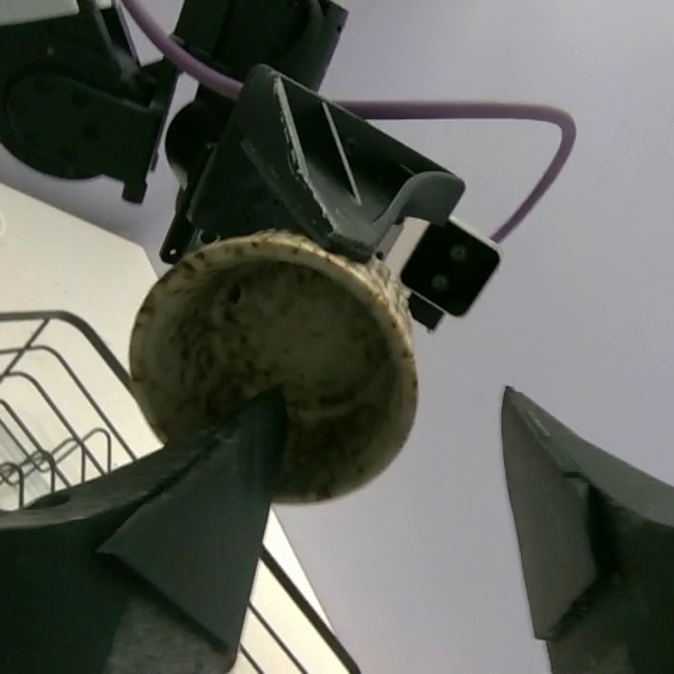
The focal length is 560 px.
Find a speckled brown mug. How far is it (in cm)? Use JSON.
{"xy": [260, 312], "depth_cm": 15.7}
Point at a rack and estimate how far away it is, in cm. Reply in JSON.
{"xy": [44, 413], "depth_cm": 51.5}
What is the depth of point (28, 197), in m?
0.734
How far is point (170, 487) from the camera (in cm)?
8.3
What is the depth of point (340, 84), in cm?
81.2
